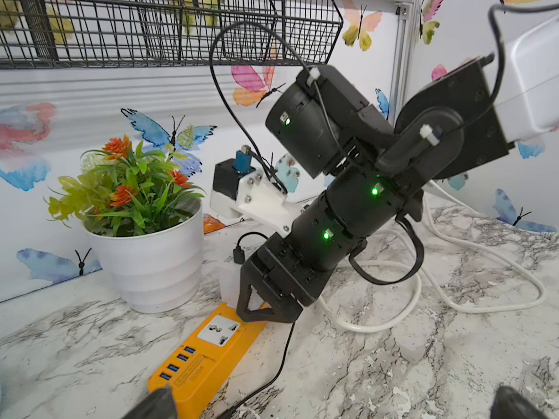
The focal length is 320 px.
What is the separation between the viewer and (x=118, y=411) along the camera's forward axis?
0.31 meters

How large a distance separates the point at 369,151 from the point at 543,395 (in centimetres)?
30.8

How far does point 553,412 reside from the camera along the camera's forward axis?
0.887 ft

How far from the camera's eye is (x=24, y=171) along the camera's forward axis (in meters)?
0.46

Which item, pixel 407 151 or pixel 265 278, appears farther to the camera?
pixel 265 278

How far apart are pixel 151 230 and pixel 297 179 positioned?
39.1cm

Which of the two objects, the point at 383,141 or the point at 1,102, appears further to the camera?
the point at 1,102

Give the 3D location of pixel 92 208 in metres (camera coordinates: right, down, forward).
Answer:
(-0.191, 0.000, 0.367)

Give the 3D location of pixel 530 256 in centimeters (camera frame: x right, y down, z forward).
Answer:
(43.7, 7.7, 48.9)

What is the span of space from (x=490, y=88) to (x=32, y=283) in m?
0.60

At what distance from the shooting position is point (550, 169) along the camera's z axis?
0.55 m

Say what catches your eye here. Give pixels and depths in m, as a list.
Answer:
- orange power strip (204, 363): 0.317 m

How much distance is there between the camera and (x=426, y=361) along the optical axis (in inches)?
13.03

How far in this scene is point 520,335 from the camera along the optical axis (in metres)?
0.35

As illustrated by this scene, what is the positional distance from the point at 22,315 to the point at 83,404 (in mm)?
173

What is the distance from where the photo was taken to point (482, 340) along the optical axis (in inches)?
13.69

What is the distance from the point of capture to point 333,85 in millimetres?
219

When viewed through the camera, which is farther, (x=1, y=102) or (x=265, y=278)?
(x=1, y=102)
